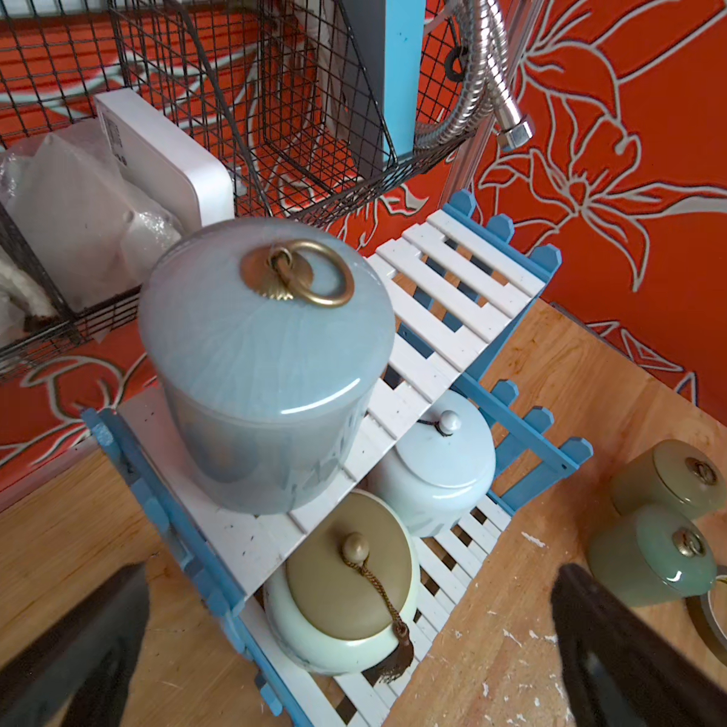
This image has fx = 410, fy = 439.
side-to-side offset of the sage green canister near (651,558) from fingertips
0.295 m to the right.
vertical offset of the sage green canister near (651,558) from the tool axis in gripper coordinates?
0.257 m down.
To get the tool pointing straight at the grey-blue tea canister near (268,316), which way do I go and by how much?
0.022 m to the left, 0.045 m up.
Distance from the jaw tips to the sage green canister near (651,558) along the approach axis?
Around 0.203 m.
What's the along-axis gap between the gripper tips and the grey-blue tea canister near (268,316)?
Around 0.043 m.
